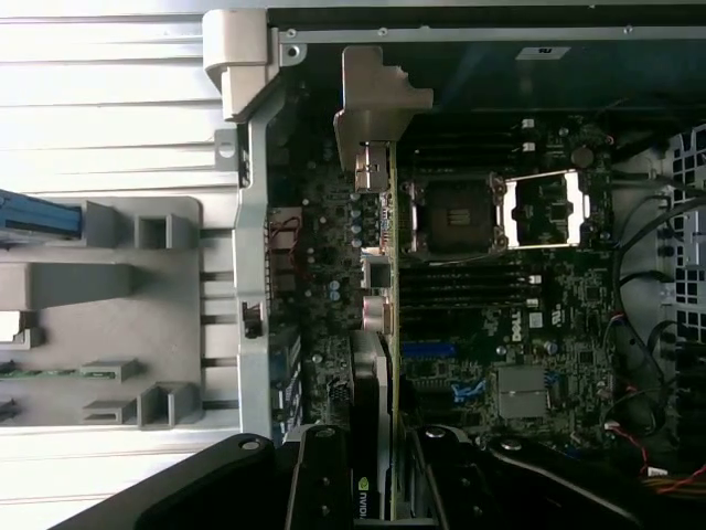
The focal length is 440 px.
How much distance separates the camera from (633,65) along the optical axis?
0.293 metres

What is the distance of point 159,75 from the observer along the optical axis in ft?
1.305

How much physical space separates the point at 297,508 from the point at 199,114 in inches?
15.59

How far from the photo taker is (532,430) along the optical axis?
39.2 cm

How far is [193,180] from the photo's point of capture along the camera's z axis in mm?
399

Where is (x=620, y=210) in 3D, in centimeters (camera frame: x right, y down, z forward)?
(25.1, -5.6, 40.2)

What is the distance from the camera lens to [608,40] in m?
0.245

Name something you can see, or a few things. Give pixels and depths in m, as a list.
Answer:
- CPU socket (458, 216): 0.386 m
- gpu (373, 366): 0.138 m

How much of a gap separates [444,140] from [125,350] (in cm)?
34.5

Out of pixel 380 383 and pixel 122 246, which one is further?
pixel 122 246

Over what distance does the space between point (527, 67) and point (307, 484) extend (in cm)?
31.1

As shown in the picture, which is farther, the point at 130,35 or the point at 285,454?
the point at 130,35

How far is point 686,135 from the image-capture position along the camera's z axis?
0.385m

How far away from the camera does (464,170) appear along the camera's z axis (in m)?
0.387

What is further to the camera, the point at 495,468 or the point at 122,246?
the point at 122,246

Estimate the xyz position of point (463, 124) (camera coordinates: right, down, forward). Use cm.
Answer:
(9.9, -12.9, 38.4)

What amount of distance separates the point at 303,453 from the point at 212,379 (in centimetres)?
33.1

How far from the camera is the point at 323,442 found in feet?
0.337
